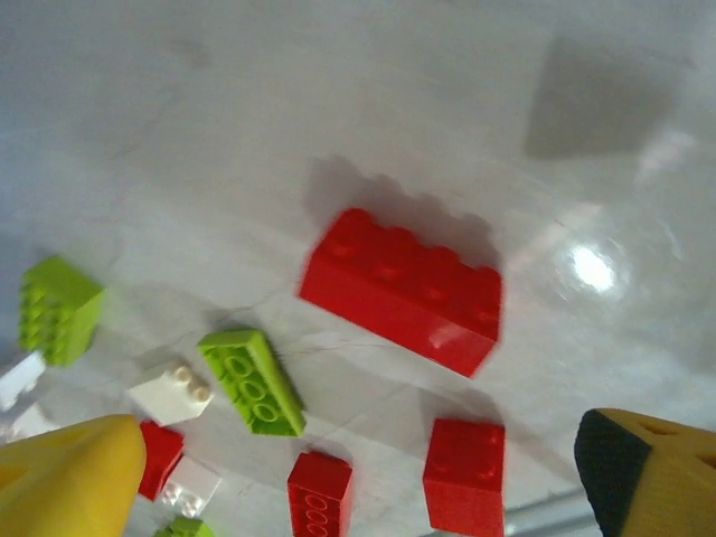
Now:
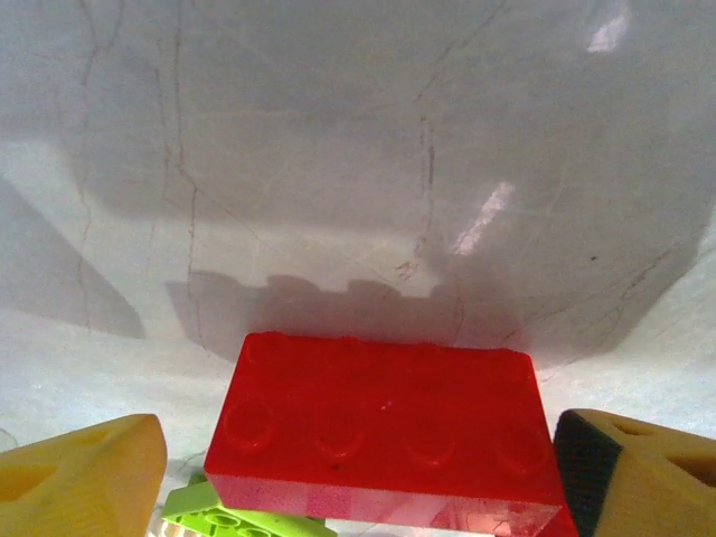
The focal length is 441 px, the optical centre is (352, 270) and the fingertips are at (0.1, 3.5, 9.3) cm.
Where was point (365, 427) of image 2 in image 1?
[403, 269]
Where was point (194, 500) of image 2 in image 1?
[229, 339]
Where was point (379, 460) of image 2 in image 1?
[407, 286]
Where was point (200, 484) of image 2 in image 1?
[235, 332]
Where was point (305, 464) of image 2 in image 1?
[368, 275]
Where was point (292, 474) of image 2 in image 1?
[360, 276]
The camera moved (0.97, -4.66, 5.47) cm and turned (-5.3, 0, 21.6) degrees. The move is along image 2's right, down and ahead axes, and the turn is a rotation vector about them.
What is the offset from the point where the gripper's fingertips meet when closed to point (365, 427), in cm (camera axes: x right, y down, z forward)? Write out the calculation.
In image 1: (403, 269)
Lens distortion: small
With the camera's turn undone = (403, 269) rotated by (5.3, 0, -21.6) degrees = (392, 210)
Shift in y = 210 - 427 = -217 px
Pixels from centre = 210 - 270 = -60 px
Depth = (focal length * move down - pixels from centre * move ahead) / shift = (441 * (-4.66) - (-60) * 5.47) / (-217) = (-2055.06 - (-328.2)) / (-217) = -1726.86 / (-217) = 8.0 cm
Right of the camera = (x - centre x) * depth / focal length = (365 - 352) * 8.0 / 441 = 0.2 cm
Down from the camera = (y - centre y) * depth / focal length = (427 - 270) * 8.0 / 441 = 2.8 cm
From the fingertips = (right, down, depth) - fingertips = (0.2, 2.8, 8.0) - (0.1, 3.5, 9.3) = (0.1, -0.7, -1.3) cm
Is that point where the fingertips would close? maybe
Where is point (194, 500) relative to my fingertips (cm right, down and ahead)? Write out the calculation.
In image 1: (229, 339)
Lens distortion: small
With the camera's turn undone = (229, 339) rotated by (5.3, 0, -21.6) degrees = (257, 338)
Shift in y = 338 - 500 = -162 px
Pixels from centre = 338 - 270 = 68 px
Depth = (focal length * move down - pixels from centre * move ahead) / shift = (441 * (-4.66) - 68 * 5.47) / (-162) = (-2055.06 - 371.96) / (-162) = -2427.02 / (-162) = 15.0 cm
Right of the camera = (x - centre x) * depth / focal length = (194 - 352) * 15.0 / 441 = -5.4 cm
Down from the camera = (y - centre y) * depth / focal length = (500 - 270) * 15.0 / 441 = 7.8 cm
From the fingertips = (right, down, depth) - fingertips = (-5.4, 7.8, 15.0) - (0.1, 3.5, 9.3) = (-5.5, 4.3, 5.7) cm
Is that point where the fingertips would close? no
